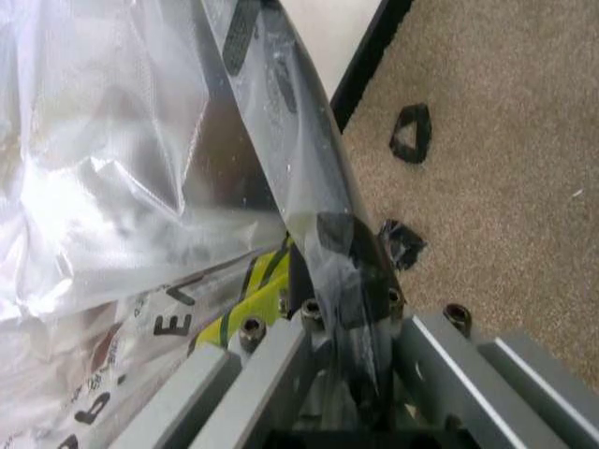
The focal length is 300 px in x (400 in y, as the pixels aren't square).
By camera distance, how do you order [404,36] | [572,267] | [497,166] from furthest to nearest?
1. [404,36]
2. [497,166]
3. [572,267]

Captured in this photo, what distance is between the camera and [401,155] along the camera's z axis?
1.464 ft

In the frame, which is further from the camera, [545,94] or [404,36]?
[404,36]

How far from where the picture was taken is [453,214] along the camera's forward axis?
38.8 cm

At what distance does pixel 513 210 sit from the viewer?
0.343 metres

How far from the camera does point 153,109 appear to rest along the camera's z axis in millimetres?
129

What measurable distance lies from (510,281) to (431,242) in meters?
0.093

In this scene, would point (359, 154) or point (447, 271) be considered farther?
point (359, 154)

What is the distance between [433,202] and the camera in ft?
1.334

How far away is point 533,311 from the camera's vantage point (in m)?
0.318

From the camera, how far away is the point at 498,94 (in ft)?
1.201

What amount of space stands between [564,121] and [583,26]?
0.075 metres

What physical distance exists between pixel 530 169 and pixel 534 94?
6.5cm

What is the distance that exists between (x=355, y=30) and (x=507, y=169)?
0.807 feet

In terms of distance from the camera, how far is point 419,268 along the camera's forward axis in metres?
0.409

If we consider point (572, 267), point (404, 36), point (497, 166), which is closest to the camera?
point (572, 267)

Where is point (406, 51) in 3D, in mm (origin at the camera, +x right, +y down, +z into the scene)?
(165, -196, 456)

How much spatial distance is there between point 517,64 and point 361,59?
0.200 m

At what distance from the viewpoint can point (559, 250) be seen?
1.017ft

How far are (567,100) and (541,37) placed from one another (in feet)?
0.212

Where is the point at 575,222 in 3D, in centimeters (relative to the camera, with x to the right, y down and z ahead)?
(28.0, -0.3, 30.4)

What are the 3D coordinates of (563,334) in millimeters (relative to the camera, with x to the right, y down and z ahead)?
(263, 80, 298)
